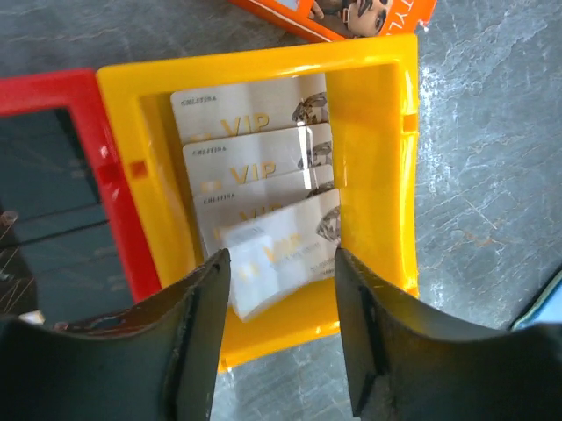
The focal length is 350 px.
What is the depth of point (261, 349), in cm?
20.6
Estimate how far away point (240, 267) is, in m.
0.192
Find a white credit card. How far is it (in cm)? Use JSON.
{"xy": [231, 161], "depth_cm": 19.3}
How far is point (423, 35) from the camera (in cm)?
21.4
